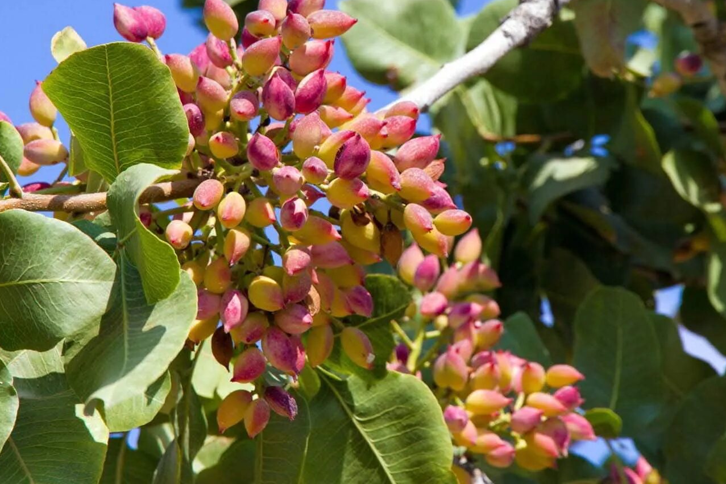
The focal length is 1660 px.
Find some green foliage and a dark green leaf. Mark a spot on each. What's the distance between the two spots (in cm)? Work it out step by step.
Green foliage: pixel (119, 107), depth ≈ 72.9 cm
Dark green leaf: pixel (129, 340), depth ≈ 66.6 cm
Difference in the image plane ≈ 9.9 cm
Depth difference = 72.9 − 66.6 = 6.3 cm
Distance = √(difference in the image plane² + depth difference²) = √(9.9² + 6.3²) = 11.7 cm
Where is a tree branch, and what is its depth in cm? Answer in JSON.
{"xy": [66, 202], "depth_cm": 72.8}
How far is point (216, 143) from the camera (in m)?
0.734
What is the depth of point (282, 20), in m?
0.790
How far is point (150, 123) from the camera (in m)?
0.728
